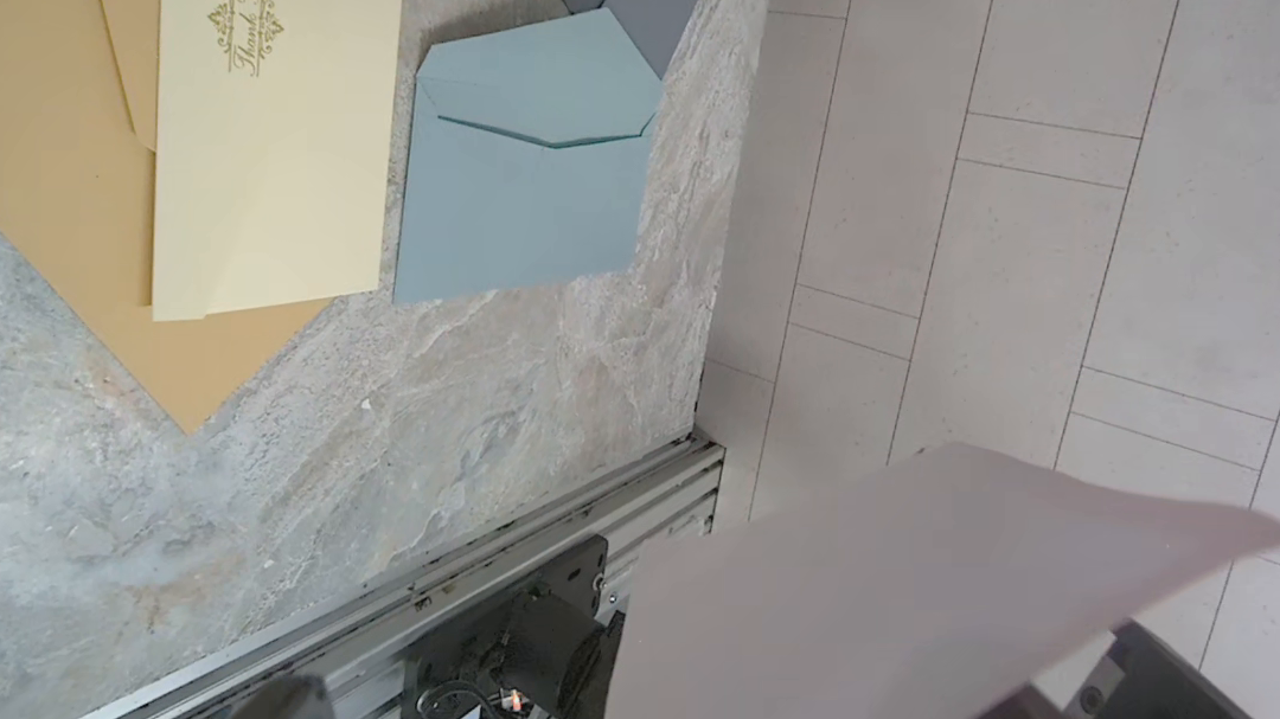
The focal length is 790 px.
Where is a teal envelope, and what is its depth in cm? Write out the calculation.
Position in the image: (524, 184)
Edge pixels: (519, 286), (543, 23)
Apparent size = sqrt((543 - 519)^2 + (286 - 23)^2) = 264 px
Real size ≈ 14.9 cm
Distance = focal length * real size / apparent size = 790 * 14.9 / 264 = 44.6 cm
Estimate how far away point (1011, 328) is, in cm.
67.6
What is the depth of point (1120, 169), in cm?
62.4
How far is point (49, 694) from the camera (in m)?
0.31
